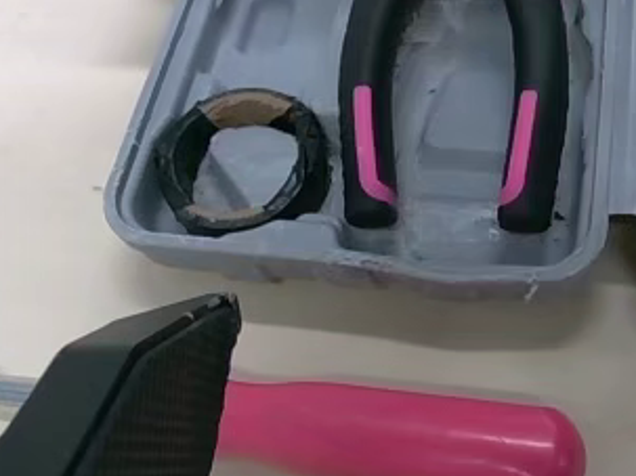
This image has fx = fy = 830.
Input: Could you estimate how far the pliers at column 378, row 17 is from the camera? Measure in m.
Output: The camera sees the pliers at column 378, row 17 at a depth of 0.202m.
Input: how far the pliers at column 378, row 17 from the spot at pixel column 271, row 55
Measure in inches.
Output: Taking depth into account, the pliers at column 378, row 17 and the spot at pixel column 271, row 55 are 2.1in apart.
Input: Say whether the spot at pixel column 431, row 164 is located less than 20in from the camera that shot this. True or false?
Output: True.
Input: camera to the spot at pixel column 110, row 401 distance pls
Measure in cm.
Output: From the viewpoint of this photo, the spot at pixel column 110, row 401 is 7.1cm away.
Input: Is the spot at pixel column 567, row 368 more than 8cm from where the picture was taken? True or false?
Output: True.
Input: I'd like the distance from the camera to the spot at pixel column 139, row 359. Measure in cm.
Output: The distance between the lens and the spot at pixel column 139, row 359 is 7.7cm.
